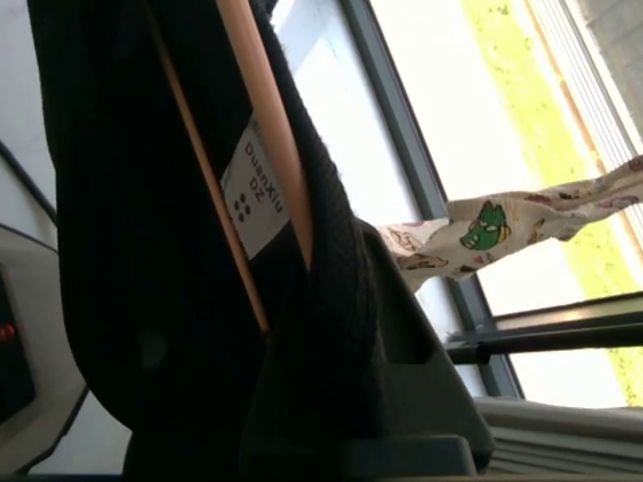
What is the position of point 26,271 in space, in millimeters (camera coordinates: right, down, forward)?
(-557, 56, 784)

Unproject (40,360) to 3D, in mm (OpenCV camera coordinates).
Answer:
(-509, 217, 755)

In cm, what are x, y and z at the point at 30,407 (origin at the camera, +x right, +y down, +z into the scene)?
(-52.4, 30.0, 74.7)

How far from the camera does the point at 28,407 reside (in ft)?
2.451

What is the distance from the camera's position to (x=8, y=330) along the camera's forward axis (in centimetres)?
75.9

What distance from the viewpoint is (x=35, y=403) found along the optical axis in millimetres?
749

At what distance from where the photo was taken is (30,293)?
0.772 meters

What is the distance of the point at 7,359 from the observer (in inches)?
29.70

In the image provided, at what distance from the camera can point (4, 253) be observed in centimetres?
79.2

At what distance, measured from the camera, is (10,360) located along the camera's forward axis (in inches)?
29.69

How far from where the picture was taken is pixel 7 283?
77.8 cm

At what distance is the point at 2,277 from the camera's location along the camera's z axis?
30.76 inches
